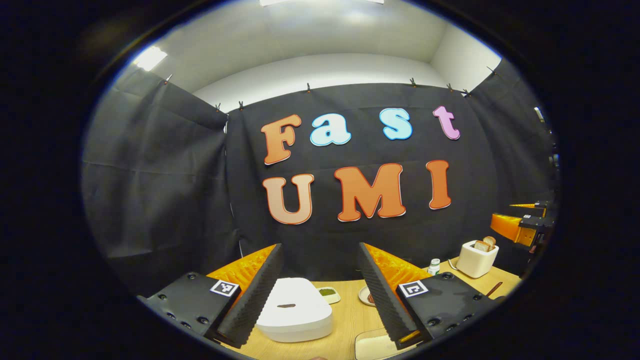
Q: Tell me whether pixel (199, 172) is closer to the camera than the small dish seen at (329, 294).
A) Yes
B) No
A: B) No
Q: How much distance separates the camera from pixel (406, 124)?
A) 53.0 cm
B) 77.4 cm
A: B) 77.4 cm
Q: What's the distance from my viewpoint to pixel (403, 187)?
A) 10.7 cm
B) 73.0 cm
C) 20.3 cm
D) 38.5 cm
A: B) 73.0 cm
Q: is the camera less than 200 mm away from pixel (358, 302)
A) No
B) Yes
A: A) No
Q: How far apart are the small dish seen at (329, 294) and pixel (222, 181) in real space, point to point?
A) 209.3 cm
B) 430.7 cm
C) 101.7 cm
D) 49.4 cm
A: C) 101.7 cm
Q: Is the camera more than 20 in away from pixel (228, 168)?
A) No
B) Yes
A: B) Yes
